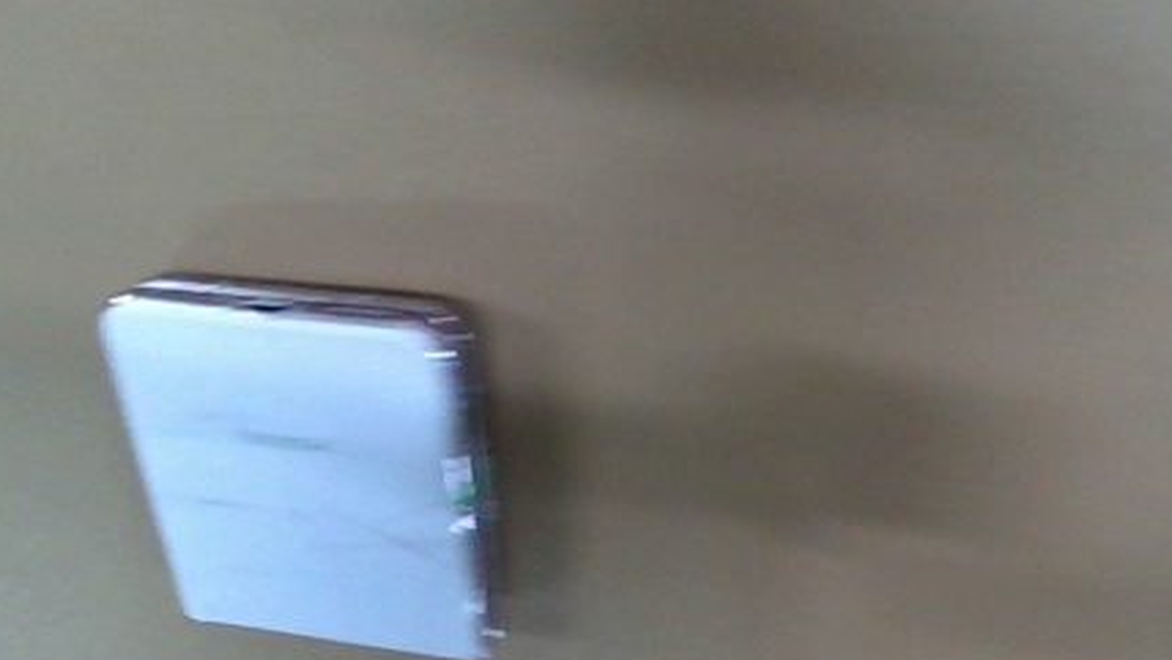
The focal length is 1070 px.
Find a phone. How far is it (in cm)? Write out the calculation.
Position in the image: (308, 420)
Endpoints: (138, 466), (488, 466)
Size in the image = 488 − 138 = 350 px
True size ≈ 7.5 cm
Depth = focal length × true size ÷ size in the image = 1070 × 7.5 ÷ 350 = 22.9 cm
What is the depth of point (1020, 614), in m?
0.229
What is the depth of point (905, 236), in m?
0.193
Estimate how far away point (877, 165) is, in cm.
18.8
